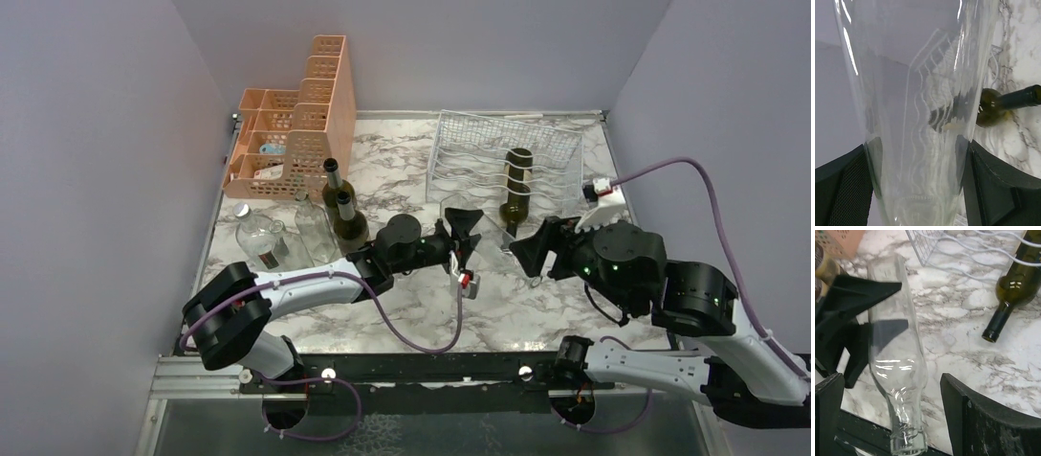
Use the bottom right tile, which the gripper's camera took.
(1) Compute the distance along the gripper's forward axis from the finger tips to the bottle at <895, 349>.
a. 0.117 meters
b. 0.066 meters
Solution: b. 0.066 meters
